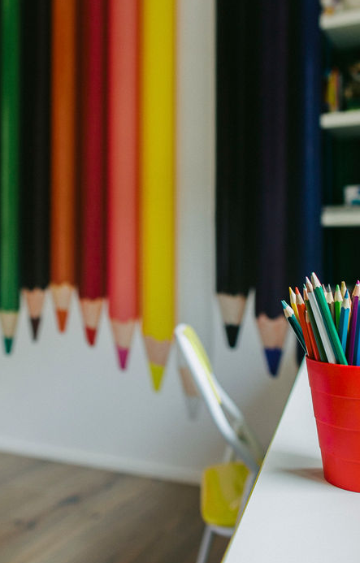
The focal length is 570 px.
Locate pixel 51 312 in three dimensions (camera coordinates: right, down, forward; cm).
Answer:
(-60, 14, 271)

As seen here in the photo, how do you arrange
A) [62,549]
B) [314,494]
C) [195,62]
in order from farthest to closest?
1. [195,62]
2. [62,549]
3. [314,494]

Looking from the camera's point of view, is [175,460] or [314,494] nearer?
[314,494]

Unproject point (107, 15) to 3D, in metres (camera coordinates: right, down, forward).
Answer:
(-0.32, -1.18, 2.46)

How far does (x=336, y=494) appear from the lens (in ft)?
2.12

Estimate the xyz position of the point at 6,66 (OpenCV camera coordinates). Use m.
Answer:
(-0.85, -1.05, 2.71)

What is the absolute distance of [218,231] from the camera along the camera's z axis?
2283 mm

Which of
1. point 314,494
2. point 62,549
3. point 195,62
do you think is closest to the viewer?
point 314,494

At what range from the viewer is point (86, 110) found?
2520 millimetres

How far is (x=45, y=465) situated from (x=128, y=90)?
1728mm

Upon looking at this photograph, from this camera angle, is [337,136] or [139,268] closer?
[337,136]

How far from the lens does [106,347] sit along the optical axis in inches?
102

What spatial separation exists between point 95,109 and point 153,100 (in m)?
0.28

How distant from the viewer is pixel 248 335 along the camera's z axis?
231cm

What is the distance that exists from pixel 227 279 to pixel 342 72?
895 millimetres

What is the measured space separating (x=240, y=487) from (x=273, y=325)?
0.95 m

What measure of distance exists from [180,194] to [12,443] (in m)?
1.49

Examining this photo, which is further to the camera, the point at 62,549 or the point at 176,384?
the point at 176,384

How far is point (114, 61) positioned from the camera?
2.46 m

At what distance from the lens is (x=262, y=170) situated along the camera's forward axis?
2.18 meters

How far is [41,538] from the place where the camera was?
6.63ft

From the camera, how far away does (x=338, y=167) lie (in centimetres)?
216

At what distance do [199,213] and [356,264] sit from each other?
66 cm
